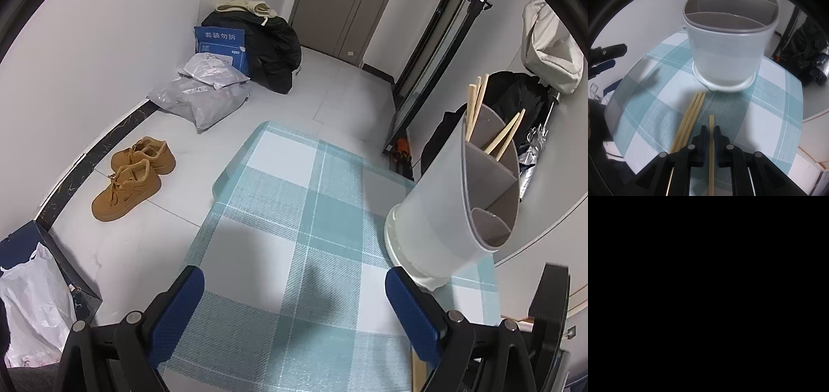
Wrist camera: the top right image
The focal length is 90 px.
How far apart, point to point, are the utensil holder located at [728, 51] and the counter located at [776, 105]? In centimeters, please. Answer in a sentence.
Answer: The utensil holder located at [728, 51] and the counter located at [776, 105] are 14.0 cm apart.
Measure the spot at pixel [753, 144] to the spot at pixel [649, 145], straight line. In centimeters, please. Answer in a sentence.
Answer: Measured in 3D, the distance from the spot at pixel [753, 144] to the spot at pixel [649, 145] is 16.5 cm.
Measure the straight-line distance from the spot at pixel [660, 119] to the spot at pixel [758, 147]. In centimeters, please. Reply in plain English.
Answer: Straight-line distance, the spot at pixel [660, 119] to the spot at pixel [758, 147]: 16.1 cm.
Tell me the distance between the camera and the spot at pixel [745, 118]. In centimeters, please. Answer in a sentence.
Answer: Seen from the camera, the spot at pixel [745, 118] lies at a depth of 13.7 cm.
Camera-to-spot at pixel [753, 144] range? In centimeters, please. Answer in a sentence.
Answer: In camera coordinates, the spot at pixel [753, 144] has a depth of 12.1 cm.
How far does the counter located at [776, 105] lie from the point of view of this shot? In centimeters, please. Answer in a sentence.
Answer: Relative to the camera, the counter located at [776, 105] sits at a depth of 14.8 cm.
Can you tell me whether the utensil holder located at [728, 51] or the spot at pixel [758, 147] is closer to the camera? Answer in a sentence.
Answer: Between the utensil holder located at [728, 51] and the spot at pixel [758, 147], the lens is nearest to the utensil holder located at [728, 51].
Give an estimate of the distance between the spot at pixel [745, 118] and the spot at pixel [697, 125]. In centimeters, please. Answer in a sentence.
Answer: The segment joining the spot at pixel [745, 118] and the spot at pixel [697, 125] has a length of 7.4 cm.
